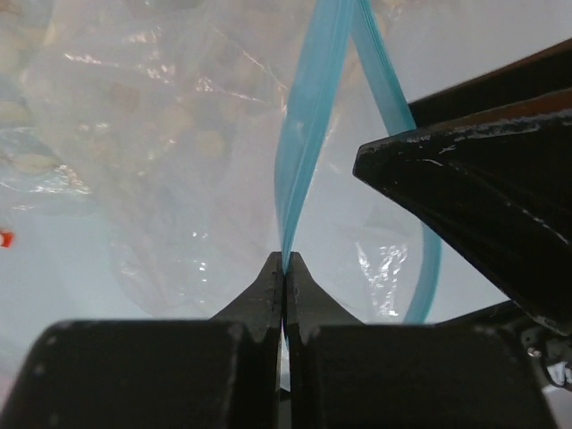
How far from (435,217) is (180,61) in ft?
0.88

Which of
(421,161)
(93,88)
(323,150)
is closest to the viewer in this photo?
(421,161)

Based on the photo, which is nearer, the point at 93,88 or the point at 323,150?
the point at 93,88

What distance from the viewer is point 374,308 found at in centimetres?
40.2

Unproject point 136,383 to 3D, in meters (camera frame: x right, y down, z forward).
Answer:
(-0.013, 0.015, 0.030)

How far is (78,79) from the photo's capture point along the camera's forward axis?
286mm

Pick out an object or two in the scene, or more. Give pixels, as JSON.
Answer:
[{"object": "blue strip", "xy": [304, 134]}]

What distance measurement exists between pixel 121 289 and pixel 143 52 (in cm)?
22.7

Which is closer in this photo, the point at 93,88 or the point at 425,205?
the point at 425,205

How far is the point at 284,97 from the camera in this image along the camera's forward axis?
0.33 m

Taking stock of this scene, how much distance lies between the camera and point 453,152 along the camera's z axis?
0.11 m

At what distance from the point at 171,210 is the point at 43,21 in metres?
0.18

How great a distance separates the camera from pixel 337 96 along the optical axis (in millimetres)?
336

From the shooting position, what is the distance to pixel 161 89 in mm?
303

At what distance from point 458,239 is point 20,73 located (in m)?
0.34

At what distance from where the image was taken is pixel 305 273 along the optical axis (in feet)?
0.38

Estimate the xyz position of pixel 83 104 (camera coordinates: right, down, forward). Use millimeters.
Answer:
(-172, -91, 293)

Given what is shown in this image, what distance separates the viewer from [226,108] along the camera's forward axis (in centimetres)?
31.9
